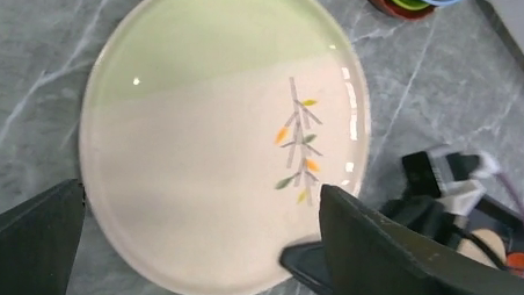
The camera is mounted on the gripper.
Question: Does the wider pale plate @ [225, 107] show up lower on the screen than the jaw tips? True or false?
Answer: False

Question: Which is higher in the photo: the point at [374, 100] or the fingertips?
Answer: The point at [374, 100]

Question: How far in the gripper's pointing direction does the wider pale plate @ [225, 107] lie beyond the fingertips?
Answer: 13.2cm

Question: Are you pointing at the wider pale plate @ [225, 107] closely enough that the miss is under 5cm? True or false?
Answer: False

